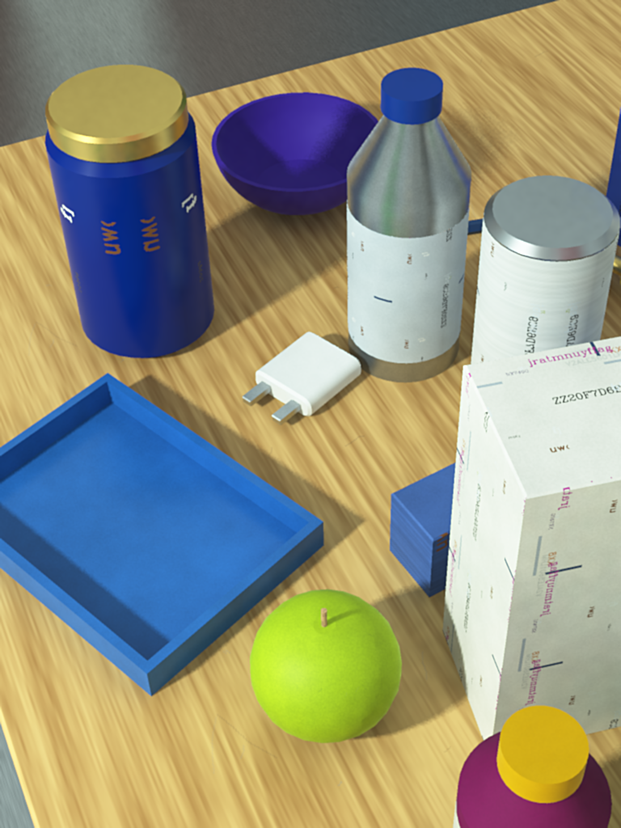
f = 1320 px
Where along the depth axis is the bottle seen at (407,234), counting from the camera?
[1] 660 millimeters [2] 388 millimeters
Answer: 1
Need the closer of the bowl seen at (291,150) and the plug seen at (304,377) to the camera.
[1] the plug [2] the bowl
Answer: 1
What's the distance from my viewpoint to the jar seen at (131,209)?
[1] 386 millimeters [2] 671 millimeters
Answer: 2
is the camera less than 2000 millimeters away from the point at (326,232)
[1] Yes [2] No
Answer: 1
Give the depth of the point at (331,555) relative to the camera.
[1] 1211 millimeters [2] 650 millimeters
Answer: 2
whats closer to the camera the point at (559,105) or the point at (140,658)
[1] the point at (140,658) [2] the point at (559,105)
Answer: 1
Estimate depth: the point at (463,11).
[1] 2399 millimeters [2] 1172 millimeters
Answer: 1
